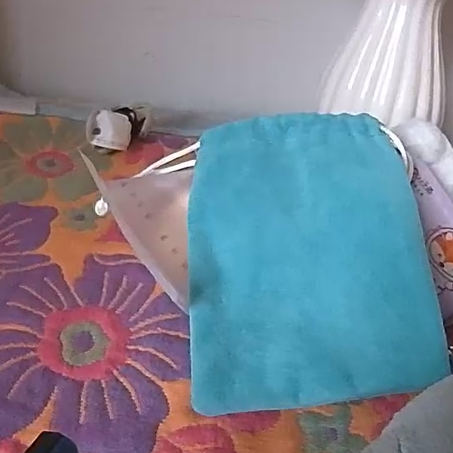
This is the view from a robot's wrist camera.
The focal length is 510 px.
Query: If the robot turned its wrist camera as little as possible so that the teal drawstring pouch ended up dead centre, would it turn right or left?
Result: Right
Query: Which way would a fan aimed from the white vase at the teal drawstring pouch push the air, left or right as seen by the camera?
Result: Left
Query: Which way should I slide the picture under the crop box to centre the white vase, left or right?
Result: Left
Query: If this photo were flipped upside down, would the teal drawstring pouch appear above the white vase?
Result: Yes
